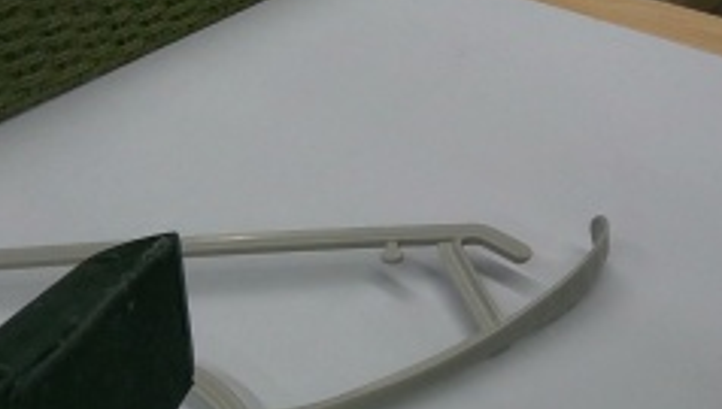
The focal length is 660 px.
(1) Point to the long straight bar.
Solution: (238,246)
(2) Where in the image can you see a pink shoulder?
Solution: Can't see any pink shoulder.
